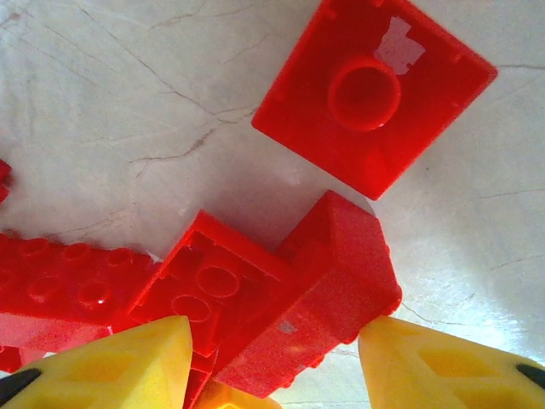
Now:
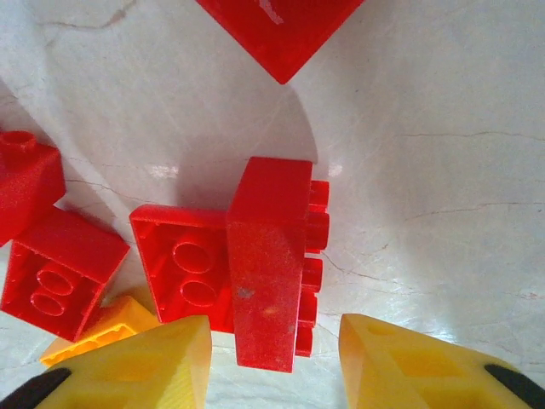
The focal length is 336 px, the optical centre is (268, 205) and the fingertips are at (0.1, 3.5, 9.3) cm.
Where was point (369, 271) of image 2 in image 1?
[458, 318]
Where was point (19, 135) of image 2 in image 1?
[120, 253]
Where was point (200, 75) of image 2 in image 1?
[275, 179]
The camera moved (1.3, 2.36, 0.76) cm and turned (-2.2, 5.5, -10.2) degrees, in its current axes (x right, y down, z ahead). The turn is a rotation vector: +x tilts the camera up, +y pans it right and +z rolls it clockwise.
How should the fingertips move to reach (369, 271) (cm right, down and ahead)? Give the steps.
In image 1: (458, 318)
Lens distortion: small
Corrected for the turn = (458, 318) rotated by (2.2, -5.5, 10.2) degrees = (395, 326)
Disparity in y = 326 − 271 = 55 px
Pixels from centre = 326 − 205 = 121 px
Depth = (focal length × move down − pixels from centre × move ahead) / disparity = (336 × 2.36 − 121 × 0.76) / 55 = (792.96 − 91.96) / 55 = 701 / 55 = 12.7 cm
Right of the camera = (x − centre x) × depth / focal length = (369 − 268) × 12.7 / 336 = 3.8 cm
Down from the camera = (y − centre y) × depth / focal length = (271 − 205) × 12.7 / 336 = 2.5 cm
From the fingertips = (right, down, depth) − fingertips = (3.8, 2.5, 12.7) − (0.1, 3.5, 9.3) = (3.7, -1.0, 3.4) cm
Would the fingertips close on that exact spot? no
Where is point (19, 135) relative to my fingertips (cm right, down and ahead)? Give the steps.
In image 1: (120, 253)
Lens distortion: small
Corrected for the turn = (120, 253) rotated by (2.2, -5.5, 10.2) degrees = (75, 211)
Disparity in y = 211 − 135 = 76 px
Pixels from centre = 211 − 205 = 6 px
Depth = (focal length × move down − pixels from centre × move ahead) / disparity = (336 × 2.36 − 6 × 0.76) / 76 = (792.96 − 4.56) / 76 = 788.4 / 76 = 10.4 cm
Right of the camera = (x − centre x) × depth / focal length = (19 − 268) × 10.4 / 336 = -7.7 cm
Down from the camera = (y − centre y) × depth / focal length = (135 − 205) × 10.4 / 336 = -2.2 cm
From the fingertips = (right, down, depth) − fingertips = (-7.7, -2.2, 10.4) − (0.1, 3.5, 9.3) = (-7.8, -5.7, 1.1) cm
Would the fingertips close on that exact spot? no
